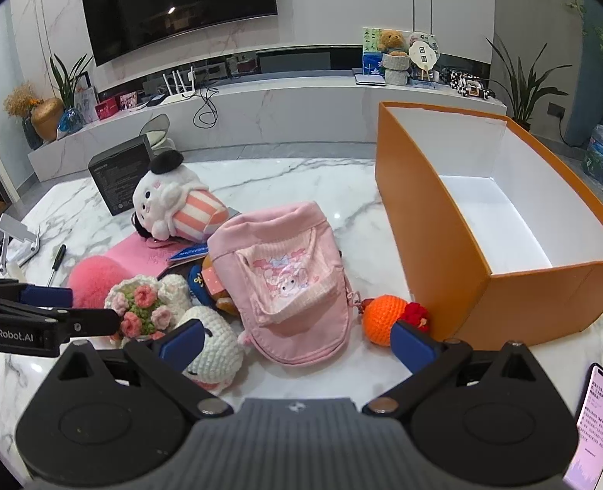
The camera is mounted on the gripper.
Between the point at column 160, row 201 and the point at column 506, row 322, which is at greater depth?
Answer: the point at column 160, row 201
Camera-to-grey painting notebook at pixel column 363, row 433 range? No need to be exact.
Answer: I can't spot any grey painting notebook.
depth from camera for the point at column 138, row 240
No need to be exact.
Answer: roughly 0.31 metres
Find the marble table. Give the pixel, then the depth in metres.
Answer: column 288, row 179, 0.42 metres
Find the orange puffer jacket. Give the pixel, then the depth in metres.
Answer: This image doesn't seem to have an orange puffer jacket in it.
